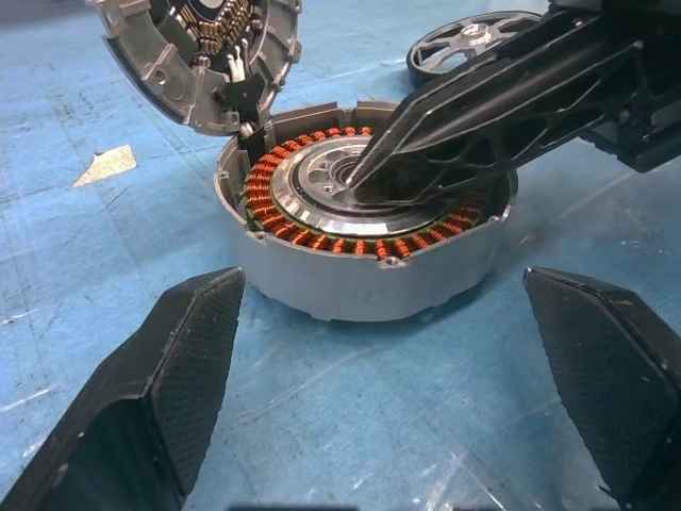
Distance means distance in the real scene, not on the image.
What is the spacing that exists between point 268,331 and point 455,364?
54 millimetres

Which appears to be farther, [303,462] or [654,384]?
[303,462]

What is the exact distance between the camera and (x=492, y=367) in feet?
0.374

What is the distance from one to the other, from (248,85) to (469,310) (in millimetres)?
103

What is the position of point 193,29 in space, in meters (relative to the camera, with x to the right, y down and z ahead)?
(-0.044, -0.069, 0.124)

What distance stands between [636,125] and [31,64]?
37.3cm

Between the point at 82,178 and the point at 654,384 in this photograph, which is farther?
the point at 82,178

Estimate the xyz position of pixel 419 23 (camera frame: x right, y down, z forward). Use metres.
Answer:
(0.067, -0.200, 0.353)

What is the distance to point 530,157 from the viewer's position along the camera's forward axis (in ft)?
0.350

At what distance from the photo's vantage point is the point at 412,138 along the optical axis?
109 mm

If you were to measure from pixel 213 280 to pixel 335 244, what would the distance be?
39 millimetres

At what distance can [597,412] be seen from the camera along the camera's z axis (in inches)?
2.94

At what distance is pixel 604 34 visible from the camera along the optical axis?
9.7cm

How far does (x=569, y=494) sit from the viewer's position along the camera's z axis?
91 millimetres

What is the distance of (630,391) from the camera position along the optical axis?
0.066 m

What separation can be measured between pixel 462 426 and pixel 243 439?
5.3cm

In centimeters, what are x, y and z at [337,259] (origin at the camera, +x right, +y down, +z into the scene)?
(-0.1, 0.0, 10.5)

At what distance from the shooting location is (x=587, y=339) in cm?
7.7

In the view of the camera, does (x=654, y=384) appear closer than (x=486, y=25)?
Yes

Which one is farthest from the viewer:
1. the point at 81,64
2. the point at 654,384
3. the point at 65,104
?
the point at 81,64

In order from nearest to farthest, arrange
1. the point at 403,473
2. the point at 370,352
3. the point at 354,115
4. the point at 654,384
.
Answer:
the point at 654,384, the point at 403,473, the point at 370,352, the point at 354,115

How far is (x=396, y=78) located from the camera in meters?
0.267

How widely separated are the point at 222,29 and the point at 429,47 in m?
0.174
